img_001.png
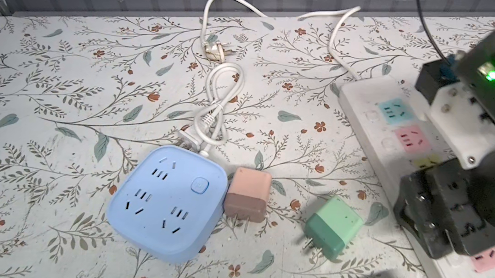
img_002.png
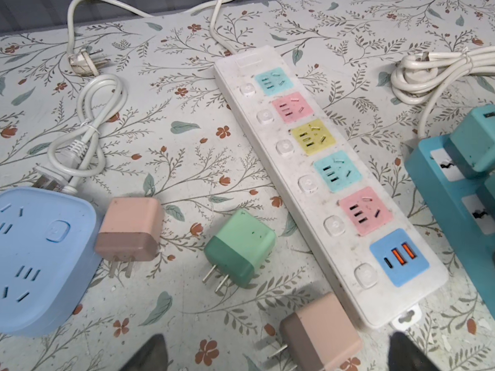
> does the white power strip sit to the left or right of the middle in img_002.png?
Right
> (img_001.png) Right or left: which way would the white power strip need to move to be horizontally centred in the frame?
Left
